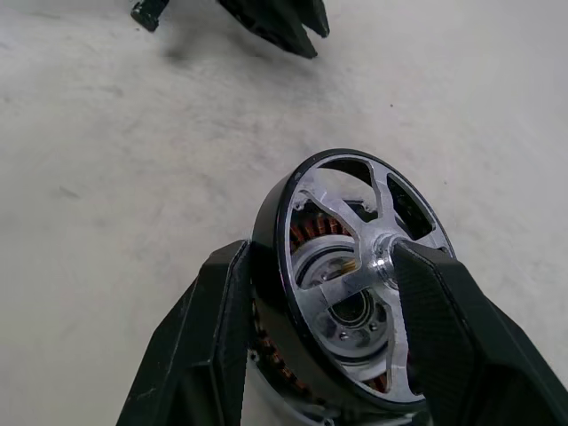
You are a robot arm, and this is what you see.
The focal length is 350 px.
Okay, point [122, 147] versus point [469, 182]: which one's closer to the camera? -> point [122, 147]
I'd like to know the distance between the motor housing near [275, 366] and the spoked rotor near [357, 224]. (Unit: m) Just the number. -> 0.052
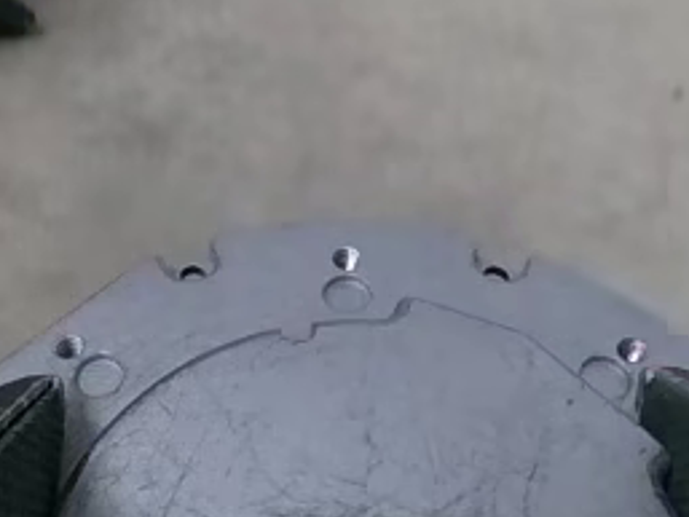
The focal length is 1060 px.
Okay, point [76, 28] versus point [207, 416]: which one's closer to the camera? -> point [207, 416]
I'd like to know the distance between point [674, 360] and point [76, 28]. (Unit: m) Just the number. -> 0.130
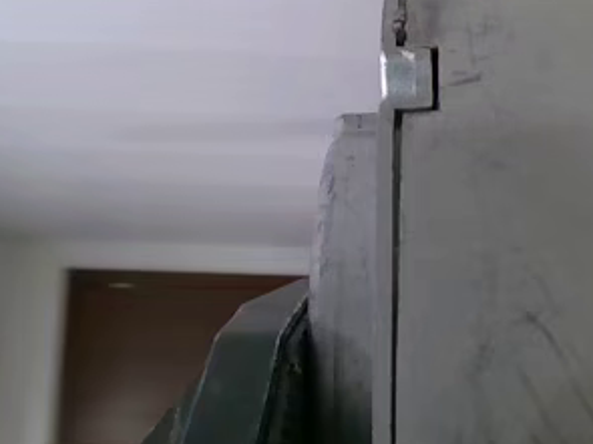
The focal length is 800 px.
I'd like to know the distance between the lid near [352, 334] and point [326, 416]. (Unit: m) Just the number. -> 0.008
